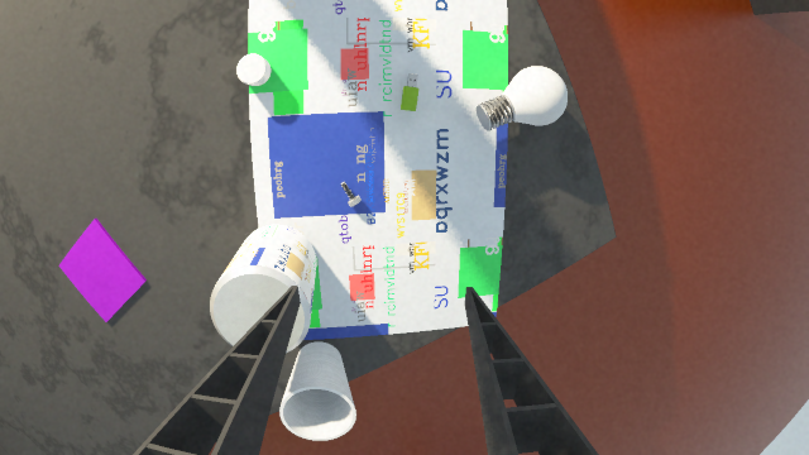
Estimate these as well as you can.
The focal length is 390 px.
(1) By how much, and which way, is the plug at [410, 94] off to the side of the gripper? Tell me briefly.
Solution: Something like 0.014 m right.
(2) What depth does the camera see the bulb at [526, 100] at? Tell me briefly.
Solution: Close to 0.309 m.
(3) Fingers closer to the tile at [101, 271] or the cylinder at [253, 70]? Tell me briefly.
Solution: It would be the cylinder.
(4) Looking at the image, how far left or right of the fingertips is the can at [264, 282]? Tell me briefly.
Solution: 0.083 m left, roughly.
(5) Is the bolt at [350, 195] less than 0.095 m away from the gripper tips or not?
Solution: no
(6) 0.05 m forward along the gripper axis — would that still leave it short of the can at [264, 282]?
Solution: yes
